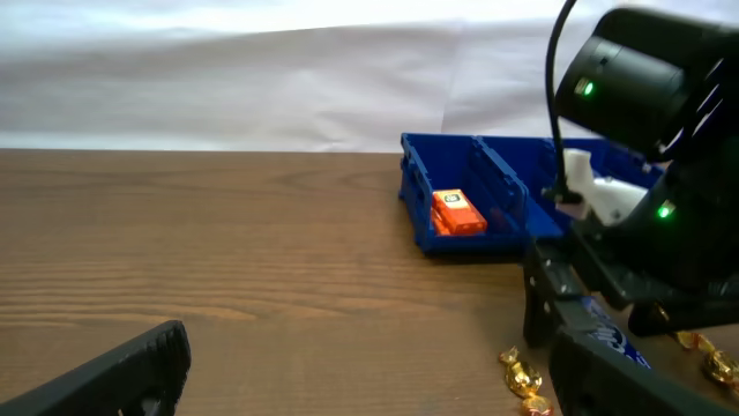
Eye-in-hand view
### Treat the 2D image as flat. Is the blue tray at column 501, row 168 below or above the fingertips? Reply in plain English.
The blue tray at column 501, row 168 appears above the fingertips in the 2D image.

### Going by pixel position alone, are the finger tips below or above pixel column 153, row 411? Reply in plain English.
The finger tips appear above pixel column 153, row 411 in the image.

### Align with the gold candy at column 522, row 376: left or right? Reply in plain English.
The gold candy at column 522, row 376 lies to the gripper's right.

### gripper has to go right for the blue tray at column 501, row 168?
yes

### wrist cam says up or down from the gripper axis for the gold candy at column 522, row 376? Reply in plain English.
To face the gold candy at column 522, row 376 head-on, the arm should shift in its camera frame down.

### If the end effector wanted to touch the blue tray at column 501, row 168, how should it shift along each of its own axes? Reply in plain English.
The fingertips will meet the blue tray at column 501, row 168 after a gripper-frame move of 131 mm to the right, 67 mm down and 320 mm forward.

